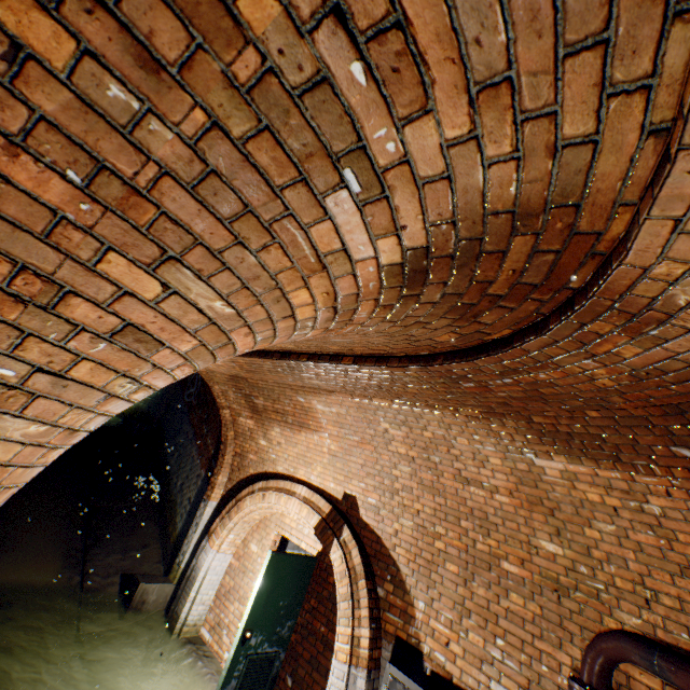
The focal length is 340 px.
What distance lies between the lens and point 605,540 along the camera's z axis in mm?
2957

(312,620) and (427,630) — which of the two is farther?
(312,620)

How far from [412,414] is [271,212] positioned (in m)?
3.31

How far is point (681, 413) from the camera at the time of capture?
6.54 feet

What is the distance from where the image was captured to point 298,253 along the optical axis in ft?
3.91

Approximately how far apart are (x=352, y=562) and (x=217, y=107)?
5276mm

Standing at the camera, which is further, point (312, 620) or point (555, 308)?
point (312, 620)

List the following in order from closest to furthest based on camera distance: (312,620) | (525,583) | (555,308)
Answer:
1. (555,308)
2. (525,583)
3. (312,620)

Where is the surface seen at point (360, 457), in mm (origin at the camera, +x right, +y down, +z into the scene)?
(229, 1651, 5055)

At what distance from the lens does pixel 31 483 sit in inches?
292

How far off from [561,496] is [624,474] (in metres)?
0.69

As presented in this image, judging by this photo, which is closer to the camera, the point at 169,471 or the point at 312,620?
the point at 312,620

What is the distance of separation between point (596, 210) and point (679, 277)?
34cm

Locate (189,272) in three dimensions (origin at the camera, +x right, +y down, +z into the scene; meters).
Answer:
(-0.50, -0.24, 1.12)

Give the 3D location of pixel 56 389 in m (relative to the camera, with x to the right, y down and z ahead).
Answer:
(-0.97, 0.15, 1.16)

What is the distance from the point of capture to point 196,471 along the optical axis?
850 cm

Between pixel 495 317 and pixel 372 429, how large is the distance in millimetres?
3156

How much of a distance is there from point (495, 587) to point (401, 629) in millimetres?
1354

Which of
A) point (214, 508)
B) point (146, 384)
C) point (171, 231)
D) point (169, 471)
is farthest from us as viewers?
point (169, 471)

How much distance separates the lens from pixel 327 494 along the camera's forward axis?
5.61 m

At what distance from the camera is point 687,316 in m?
1.24

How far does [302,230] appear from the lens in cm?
112

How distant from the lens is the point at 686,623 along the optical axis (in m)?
2.56
